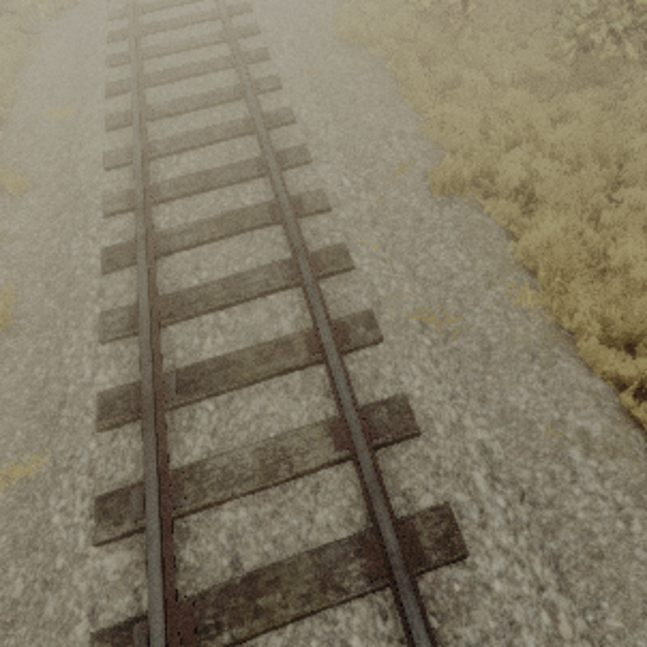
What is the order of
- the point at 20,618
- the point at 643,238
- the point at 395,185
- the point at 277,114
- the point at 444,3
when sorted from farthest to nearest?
the point at 444,3 → the point at 277,114 → the point at 395,185 → the point at 643,238 → the point at 20,618

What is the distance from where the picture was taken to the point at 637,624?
173 inches

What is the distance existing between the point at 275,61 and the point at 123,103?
2319mm

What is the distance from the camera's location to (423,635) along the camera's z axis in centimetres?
430

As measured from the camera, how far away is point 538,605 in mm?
4503

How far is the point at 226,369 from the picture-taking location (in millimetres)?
6306

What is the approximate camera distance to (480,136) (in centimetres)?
862

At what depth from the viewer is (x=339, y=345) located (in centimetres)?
621

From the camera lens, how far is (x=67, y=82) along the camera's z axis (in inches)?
451

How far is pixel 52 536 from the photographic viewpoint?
5.68 metres

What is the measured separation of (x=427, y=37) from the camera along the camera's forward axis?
10.6 m

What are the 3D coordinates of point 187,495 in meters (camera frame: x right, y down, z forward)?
(-0.97, 1.26, 5.53)

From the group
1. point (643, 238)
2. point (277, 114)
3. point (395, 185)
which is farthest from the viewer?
point (277, 114)

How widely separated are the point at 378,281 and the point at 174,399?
214 cm

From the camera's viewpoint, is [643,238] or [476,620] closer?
[476,620]

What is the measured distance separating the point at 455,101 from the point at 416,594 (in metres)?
6.80

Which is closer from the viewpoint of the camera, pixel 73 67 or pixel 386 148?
pixel 386 148

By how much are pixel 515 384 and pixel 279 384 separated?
2.03 m

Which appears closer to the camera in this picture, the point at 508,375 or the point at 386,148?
the point at 508,375

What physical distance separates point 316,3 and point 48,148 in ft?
18.0

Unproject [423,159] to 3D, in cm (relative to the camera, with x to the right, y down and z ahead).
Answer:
(126, -206, 832)

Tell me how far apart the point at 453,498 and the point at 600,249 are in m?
3.39

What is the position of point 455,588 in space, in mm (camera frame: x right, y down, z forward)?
(901, 1731, 4672)
